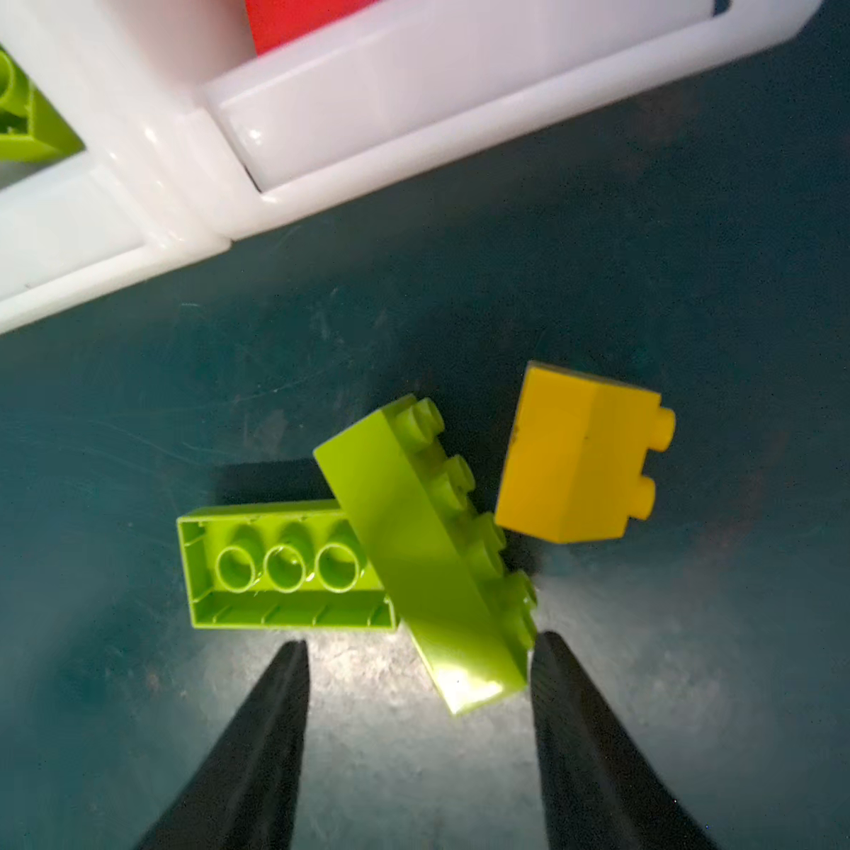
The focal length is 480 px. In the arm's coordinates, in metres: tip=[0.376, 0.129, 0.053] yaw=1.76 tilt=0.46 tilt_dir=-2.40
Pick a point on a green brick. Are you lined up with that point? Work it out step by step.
Green brick: at (274, 562)
Spot straight below the gripper: (432, 654)
Error right in the picture ≈ -0.048 m
Error up in the picture ≈ 0.009 m
Picture right, in the arm's axes = (cos(yaw), sin(yaw)) = (cos(1.76), sin(1.76)) = (-0.188, 0.982)
Picture up, in the arm's axes = (-sin(yaw), cos(yaw)) = (-0.982, -0.188)
Move = error right × picture right + error up × picture up = -0.048 × (-0.188, 0.982) + 0.009 × (-0.982, -0.188) = (0.000, -0.049) m
Goal = tip + move = (0.376, 0.129) + (0.000, -0.049) = (0.376, 0.080) m
Length of the move = √(0.000² + (-0.049)²) = 0.049 m
Lined up (within 0.02 m)? 0.049 ≥ 0.02, so no
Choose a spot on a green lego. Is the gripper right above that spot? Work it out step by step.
Green lego: at (463, 603)
Spot straight below the gripper: (432, 654)
Error right in the picture ≈ 0.006 m
Error up in the picture ≈ 0.012 m
Picture right, in the arm's axes = (cos(yaw), sin(yaw)) = (cos(1.76), sin(1.76)) = (-0.188, 0.982)
Picture up, in the arm's axes = (-sin(yaw), cos(yaw)) = (-0.982, -0.188)
Move = error right × picture right + error up × picture up = 0.006 × (-0.188, 0.982) + 0.012 × (-0.982, -0.188) = (-0.013, 0.004) m
Goal = tip + move = (0.376, 0.129) + (-0.013, 0.004) = (0.363, 0.133) m
Length of the move = √((-0.013)² + 0.004²) = 0.014 m
Lined up (within 0.02 m)? 0.014 < 0.02, so yes
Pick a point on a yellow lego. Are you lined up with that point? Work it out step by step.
Yellow lego: at (586, 423)
Spot straight below the gripper: (432, 654)
Error right in the picture ≈ 0.030 m
Error up in the picture ≈ 0.049 m
Picture right, in the arm's axes = (cos(yaw), sin(yaw)) = (cos(1.76), sin(1.76)) = (-0.188, 0.982)
Picture up, in the arm's axes = (-sin(yaw), cos(yaw)) = (-0.982, -0.188)
Move = error right × picture right + error up × picture up = 0.030 × (-0.188, 0.982) + 0.049 × (-0.982, -0.188) = (-0.054, 0.020) m
Goal = tip + move = (0.376, 0.129) + (-0.054, 0.020) = (0.322, 0.149) m
Length of the move = √((-0.054)² + 0.020²) = 0.058 m
Lined up (within 0.02 m)? 0.058 ≥ 0.02, so no
